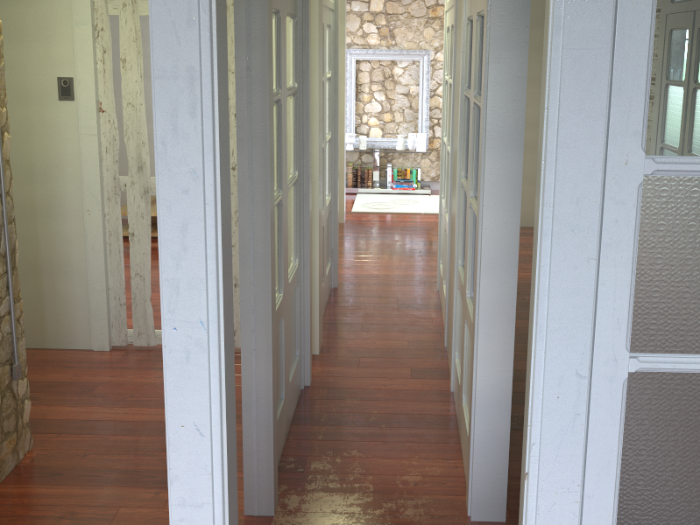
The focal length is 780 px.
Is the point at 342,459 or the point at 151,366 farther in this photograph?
the point at 151,366

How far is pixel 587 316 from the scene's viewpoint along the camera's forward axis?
5.34 ft

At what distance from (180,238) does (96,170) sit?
3121mm

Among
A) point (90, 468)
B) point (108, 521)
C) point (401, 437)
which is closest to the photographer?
point (108, 521)

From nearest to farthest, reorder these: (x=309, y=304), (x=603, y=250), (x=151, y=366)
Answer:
(x=603, y=250), (x=309, y=304), (x=151, y=366)

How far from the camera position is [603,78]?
1.49m

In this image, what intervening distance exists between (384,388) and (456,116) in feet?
5.10

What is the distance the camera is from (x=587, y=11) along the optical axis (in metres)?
1.46

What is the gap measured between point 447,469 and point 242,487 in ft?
2.92

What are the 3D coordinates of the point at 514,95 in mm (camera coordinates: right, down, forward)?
(581, -587, 2674)

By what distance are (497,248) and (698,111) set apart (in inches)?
52.8

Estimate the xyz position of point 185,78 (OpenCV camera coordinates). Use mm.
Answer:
(-331, -370, 1550)

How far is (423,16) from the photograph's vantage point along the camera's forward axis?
948 cm

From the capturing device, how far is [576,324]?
1.63 m

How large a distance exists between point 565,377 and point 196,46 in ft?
3.38

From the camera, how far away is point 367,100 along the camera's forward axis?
980cm

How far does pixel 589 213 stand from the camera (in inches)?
61.7

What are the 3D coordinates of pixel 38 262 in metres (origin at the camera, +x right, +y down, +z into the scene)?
(-1.84, 0.00, 4.72)

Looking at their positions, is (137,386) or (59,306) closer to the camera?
(137,386)

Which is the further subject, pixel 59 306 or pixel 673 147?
pixel 59 306

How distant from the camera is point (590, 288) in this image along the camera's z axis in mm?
1610

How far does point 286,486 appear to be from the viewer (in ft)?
11.1

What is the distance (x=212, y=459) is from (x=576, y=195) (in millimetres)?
981
